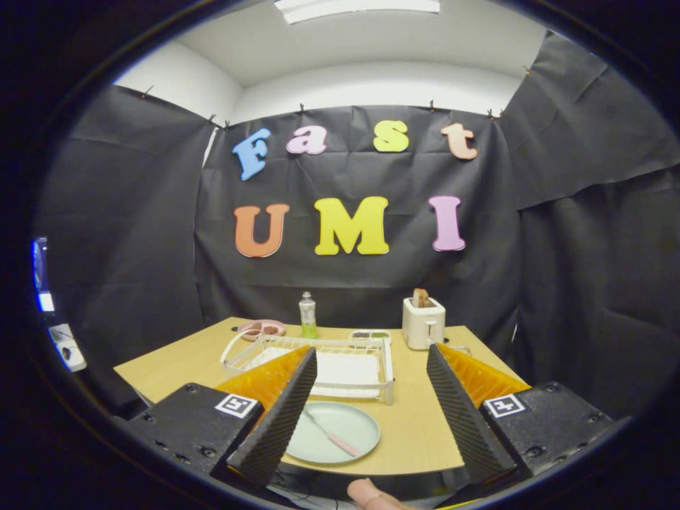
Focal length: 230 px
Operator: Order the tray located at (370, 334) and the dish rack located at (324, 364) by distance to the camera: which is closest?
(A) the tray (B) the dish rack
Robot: (B)
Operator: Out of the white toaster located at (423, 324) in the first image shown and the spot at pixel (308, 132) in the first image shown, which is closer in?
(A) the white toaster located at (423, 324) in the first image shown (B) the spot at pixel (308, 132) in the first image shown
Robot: (A)
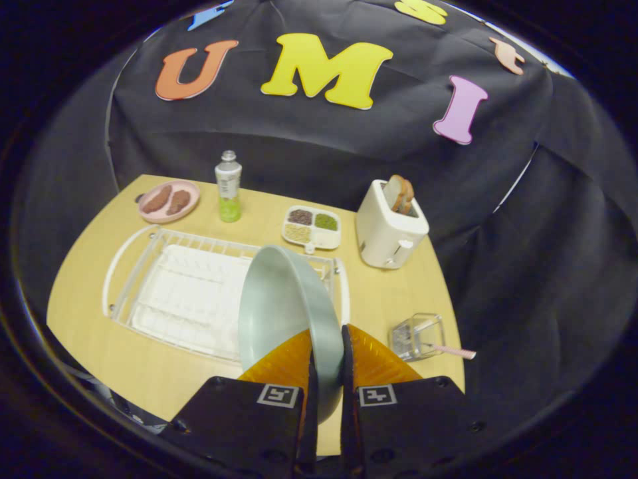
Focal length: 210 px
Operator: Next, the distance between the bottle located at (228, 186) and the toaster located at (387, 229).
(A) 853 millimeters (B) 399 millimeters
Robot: (B)
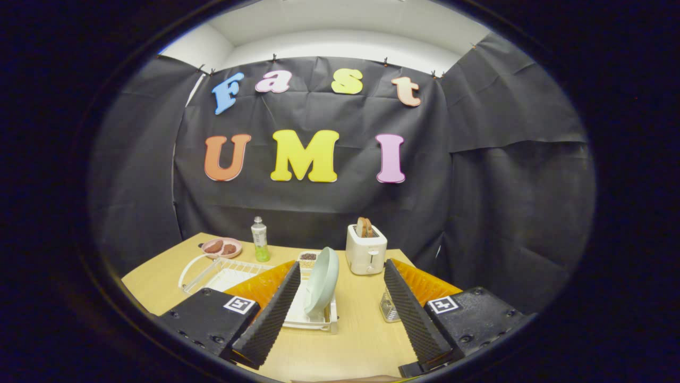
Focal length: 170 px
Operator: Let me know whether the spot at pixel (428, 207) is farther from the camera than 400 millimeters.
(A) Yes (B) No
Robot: (A)
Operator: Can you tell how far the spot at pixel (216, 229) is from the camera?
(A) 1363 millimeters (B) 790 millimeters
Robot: (B)
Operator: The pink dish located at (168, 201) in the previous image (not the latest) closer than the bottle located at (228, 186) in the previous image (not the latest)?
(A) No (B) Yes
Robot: (A)
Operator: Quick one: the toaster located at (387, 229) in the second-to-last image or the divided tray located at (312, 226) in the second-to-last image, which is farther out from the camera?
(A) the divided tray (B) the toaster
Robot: (A)
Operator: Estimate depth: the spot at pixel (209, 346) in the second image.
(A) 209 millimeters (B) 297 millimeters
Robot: (B)
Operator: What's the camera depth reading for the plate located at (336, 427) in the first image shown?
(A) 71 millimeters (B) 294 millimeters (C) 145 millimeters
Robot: (B)
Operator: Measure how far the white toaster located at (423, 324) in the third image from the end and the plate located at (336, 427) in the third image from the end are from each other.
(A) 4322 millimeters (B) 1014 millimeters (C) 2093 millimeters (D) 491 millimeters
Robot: (D)
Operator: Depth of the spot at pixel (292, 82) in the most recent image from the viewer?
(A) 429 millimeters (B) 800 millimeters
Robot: (B)
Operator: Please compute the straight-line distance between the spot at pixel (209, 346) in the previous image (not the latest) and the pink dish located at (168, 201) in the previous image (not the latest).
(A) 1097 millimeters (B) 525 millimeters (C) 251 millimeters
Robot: (B)
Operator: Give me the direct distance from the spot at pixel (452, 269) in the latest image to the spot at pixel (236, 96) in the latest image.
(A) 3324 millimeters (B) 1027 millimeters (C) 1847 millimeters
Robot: (C)
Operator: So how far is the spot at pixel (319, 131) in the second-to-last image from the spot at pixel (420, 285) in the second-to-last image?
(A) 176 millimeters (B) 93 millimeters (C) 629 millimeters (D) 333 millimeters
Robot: (C)
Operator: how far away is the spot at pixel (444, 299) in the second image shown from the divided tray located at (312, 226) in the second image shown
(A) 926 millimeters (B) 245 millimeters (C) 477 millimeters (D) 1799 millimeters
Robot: (C)
